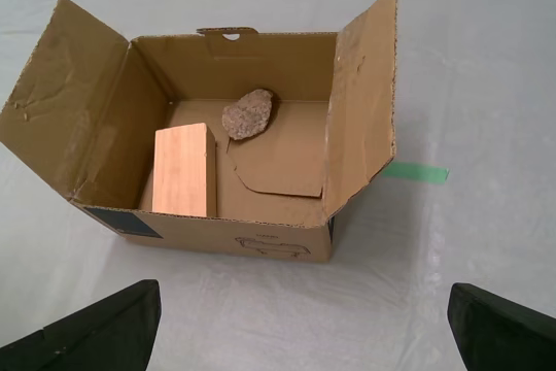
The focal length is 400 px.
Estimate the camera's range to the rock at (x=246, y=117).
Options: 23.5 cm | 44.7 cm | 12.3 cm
44.7 cm
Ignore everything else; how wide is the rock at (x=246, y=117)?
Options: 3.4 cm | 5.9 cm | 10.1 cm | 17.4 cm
5.9 cm
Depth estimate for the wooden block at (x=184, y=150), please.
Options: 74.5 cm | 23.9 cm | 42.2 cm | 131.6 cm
42.2 cm
